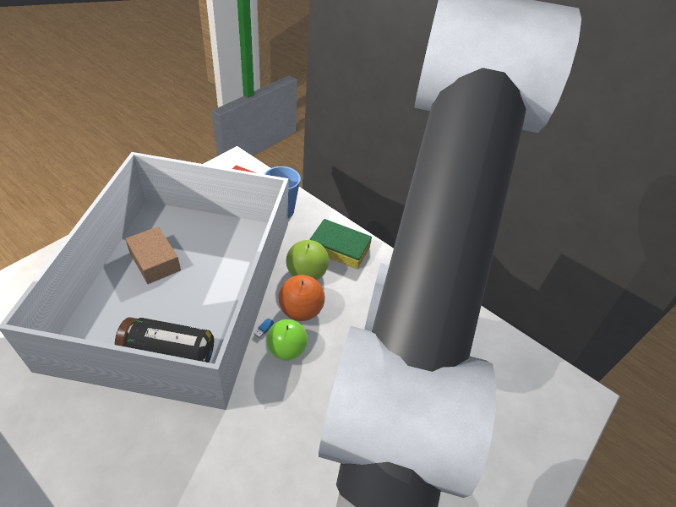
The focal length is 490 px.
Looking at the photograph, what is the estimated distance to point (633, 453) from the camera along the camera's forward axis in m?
1.60

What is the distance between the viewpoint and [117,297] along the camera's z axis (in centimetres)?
83.9

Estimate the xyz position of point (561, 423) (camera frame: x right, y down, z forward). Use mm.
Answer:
(343, 261, 754)

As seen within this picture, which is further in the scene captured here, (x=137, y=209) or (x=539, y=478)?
(x=137, y=209)

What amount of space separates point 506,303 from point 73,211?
6.003 ft

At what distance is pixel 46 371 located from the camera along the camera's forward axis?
0.73m

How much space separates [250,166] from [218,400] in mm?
574

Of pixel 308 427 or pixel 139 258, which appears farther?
pixel 139 258

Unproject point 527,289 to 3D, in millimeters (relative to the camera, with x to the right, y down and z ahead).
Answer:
(435, 82, 1127)

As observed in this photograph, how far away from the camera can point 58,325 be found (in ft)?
2.54

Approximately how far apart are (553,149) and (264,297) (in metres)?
0.59

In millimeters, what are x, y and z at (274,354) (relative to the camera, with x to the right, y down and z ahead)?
(-99, 156, 759)

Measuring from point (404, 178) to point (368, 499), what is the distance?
93.2 centimetres

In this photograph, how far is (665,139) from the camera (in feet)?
2.55

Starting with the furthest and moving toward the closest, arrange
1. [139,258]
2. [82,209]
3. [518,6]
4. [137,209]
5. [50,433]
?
[82,209]
[137,209]
[139,258]
[50,433]
[518,6]

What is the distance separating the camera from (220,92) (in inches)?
90.24

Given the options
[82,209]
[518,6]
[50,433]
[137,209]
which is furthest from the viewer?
[82,209]

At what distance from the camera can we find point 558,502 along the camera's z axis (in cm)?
67.5

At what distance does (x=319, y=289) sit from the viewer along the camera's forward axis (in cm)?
81.3

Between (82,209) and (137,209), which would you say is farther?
(82,209)

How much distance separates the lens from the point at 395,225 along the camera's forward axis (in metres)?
1.31

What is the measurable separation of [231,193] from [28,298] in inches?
15.29

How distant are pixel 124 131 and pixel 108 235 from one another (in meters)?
1.89
